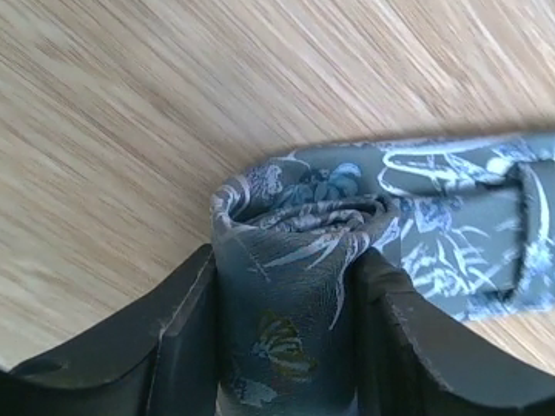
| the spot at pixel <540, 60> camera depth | 18.7 centimetres |
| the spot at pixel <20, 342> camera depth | 14.8 centimetres |
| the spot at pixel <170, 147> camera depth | 14.9 centimetres |
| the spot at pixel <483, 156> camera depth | 17.9 centimetres |
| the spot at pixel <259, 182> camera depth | 15.2 centimetres |
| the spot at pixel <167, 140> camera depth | 14.8 centimetres |
